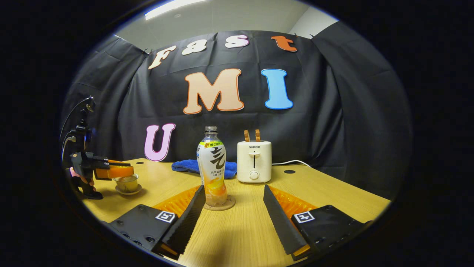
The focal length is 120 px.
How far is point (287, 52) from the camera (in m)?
0.608
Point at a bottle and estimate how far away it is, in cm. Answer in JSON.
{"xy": [211, 149], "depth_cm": 23.4}
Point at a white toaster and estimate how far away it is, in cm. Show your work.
Position in the image: (254, 151)
Edges: (237, 161), (271, 161)
Apparent size = 271 - 237 = 34 px
Actual size ≈ 12.4 cm
Depth = focal length · actual size / apparent size = 120 · 12.4 / 34 = 43.8 cm
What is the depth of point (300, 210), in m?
0.079
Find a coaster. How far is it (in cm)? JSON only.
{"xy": [229, 203], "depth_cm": 26.4}
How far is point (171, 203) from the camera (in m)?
0.088
